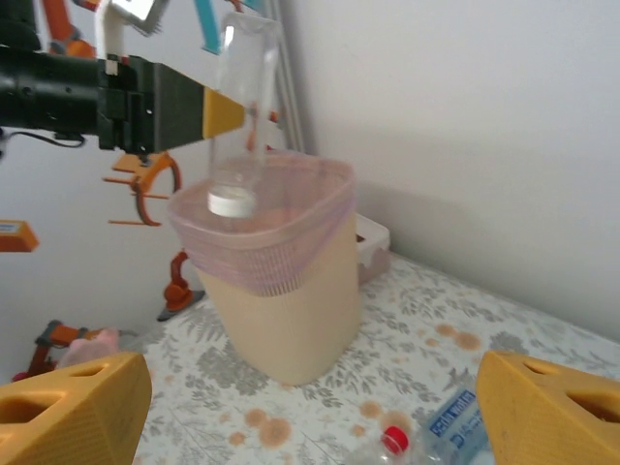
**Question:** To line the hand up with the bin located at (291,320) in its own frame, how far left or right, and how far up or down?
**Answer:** Shift 2.8 centimetres left and 27.1 centimetres down.

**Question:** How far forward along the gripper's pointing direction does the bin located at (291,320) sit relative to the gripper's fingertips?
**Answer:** About 35.1 centimetres.

